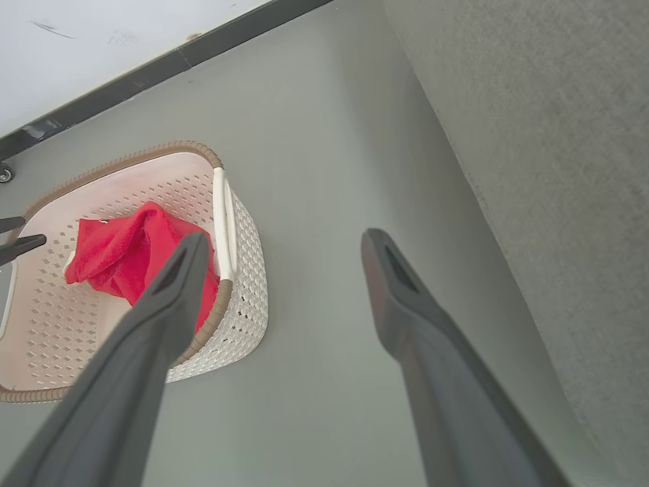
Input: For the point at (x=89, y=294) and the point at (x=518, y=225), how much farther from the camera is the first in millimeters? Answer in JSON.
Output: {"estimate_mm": 231}
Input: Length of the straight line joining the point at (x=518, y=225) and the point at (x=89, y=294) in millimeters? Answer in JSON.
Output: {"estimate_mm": 483}
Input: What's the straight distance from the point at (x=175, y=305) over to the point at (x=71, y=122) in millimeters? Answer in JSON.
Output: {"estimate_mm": 807}
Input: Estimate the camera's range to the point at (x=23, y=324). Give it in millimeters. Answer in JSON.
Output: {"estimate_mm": 376}
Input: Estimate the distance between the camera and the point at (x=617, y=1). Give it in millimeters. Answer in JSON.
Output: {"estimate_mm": 132}
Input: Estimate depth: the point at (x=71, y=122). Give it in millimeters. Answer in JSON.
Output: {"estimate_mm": 689}
